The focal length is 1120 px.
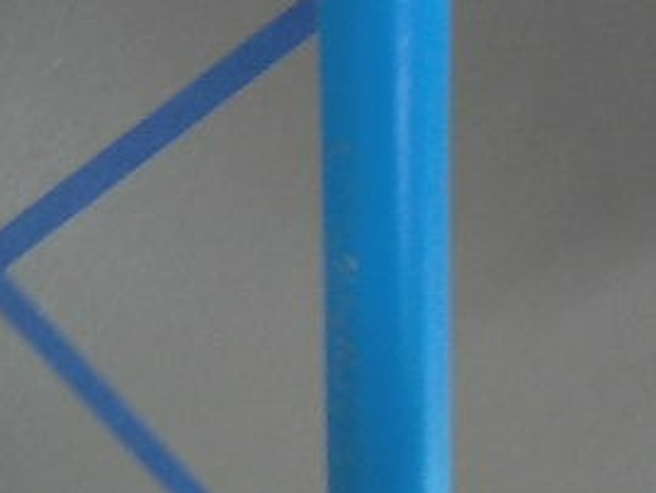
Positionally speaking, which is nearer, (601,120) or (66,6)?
(66,6)

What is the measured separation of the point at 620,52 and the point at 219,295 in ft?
0.462

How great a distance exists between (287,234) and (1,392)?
0.339 ft

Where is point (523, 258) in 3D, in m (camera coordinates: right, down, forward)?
(0.061, 0.004, 0.355)

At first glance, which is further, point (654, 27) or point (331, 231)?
point (654, 27)

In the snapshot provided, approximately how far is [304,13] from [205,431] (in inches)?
5.25

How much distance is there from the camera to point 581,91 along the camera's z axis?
344 mm

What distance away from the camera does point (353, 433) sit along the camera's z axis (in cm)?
11.8

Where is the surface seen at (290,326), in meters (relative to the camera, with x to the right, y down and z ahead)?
(-0.012, 0.025, 0.353)

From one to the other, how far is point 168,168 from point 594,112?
129 mm

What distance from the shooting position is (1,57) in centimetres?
32.7

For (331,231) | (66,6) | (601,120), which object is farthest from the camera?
(601,120)

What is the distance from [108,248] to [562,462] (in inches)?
6.48

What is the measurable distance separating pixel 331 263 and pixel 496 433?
261mm

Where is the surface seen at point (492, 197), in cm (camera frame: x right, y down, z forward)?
(5.0, -1.5, 34.9)

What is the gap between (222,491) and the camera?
36.3 cm

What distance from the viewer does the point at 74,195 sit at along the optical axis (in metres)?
0.338

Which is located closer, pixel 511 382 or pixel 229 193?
pixel 229 193

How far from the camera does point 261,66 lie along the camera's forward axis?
33.5 cm

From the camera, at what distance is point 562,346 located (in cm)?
36.3

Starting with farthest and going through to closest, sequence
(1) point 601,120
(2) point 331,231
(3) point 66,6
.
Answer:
(1) point 601,120 > (3) point 66,6 > (2) point 331,231

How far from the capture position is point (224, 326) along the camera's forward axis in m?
0.351

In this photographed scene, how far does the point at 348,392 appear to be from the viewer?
11.8cm
